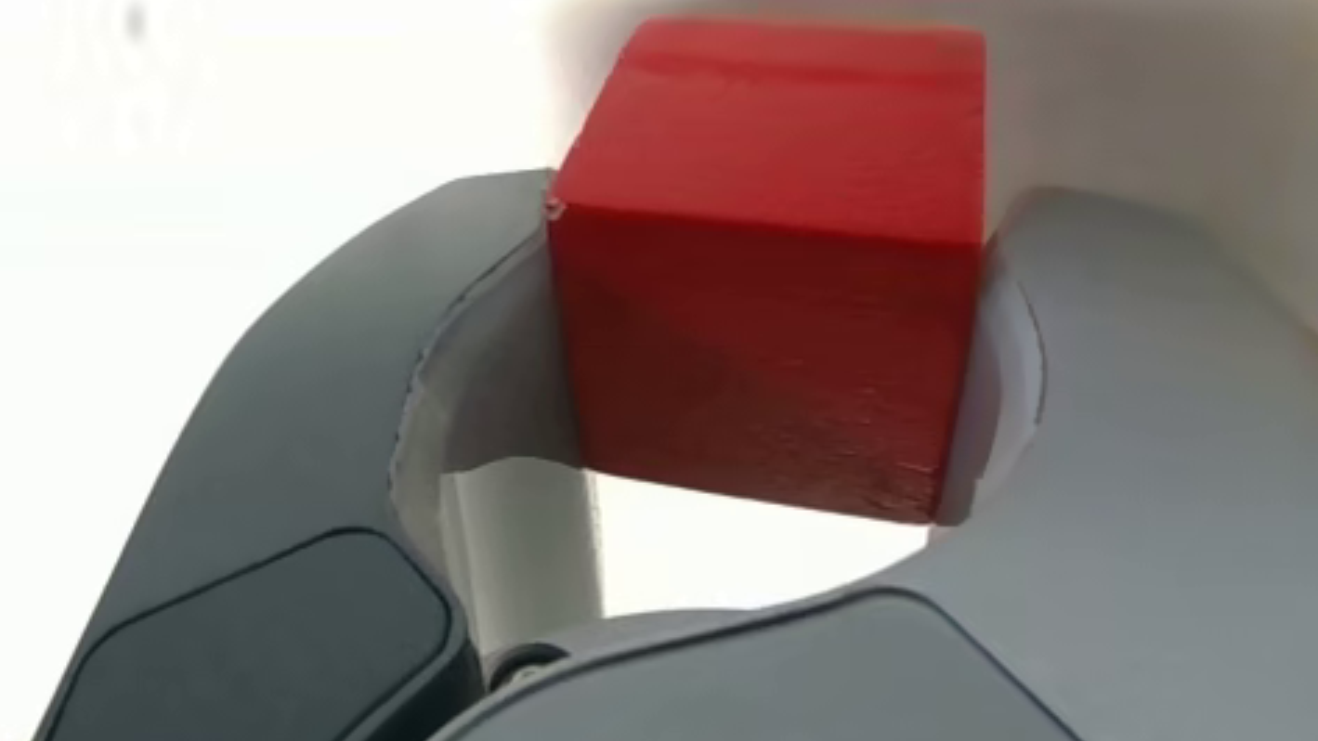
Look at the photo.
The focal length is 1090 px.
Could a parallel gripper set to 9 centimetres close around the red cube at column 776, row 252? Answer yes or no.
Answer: Yes
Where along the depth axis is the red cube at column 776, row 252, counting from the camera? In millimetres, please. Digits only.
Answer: 99
